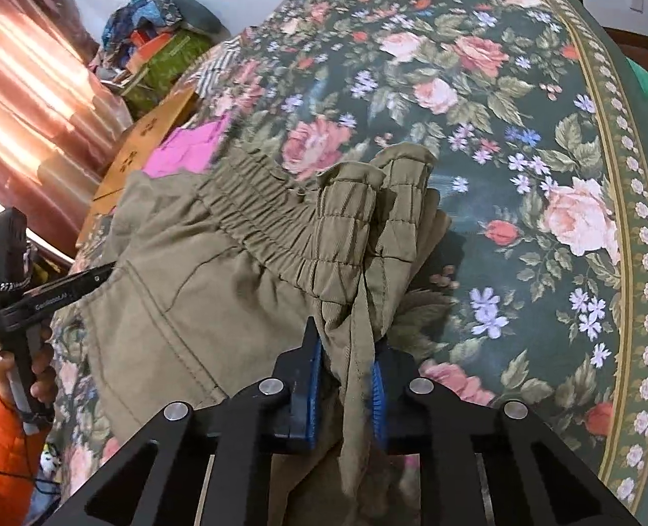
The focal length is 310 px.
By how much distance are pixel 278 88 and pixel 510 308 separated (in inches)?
12.08

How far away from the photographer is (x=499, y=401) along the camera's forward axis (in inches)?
4.54

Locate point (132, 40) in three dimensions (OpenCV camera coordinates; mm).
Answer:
(-1062, -1177, 1088)

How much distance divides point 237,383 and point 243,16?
178.5 cm

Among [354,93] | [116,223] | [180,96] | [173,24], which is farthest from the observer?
[173,24]

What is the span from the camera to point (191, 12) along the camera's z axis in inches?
43.08

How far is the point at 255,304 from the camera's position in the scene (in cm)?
15.1

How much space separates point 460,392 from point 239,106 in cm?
35.1

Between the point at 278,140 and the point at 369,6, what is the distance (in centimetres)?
32.3

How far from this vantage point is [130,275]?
0.185 meters

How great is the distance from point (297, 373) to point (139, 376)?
0.392 ft

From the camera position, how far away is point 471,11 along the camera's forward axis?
213 mm

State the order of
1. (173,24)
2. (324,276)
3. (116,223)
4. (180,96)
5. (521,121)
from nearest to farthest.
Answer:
(324,276) < (521,121) < (116,223) < (180,96) < (173,24)

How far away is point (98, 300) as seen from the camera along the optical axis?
185 millimetres

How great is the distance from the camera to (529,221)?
6.01 inches

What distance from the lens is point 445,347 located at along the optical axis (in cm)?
14.0

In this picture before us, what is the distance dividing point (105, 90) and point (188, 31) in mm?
598

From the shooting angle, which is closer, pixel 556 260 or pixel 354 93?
pixel 556 260

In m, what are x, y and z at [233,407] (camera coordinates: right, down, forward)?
(-0.023, 0.036, 0.069)

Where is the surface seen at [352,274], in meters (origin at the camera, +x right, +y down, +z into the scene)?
(0.011, 0.004, 0.119)

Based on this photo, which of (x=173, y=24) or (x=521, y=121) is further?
(x=173, y=24)

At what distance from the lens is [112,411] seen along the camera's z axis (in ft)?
0.454

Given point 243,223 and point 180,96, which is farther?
point 180,96
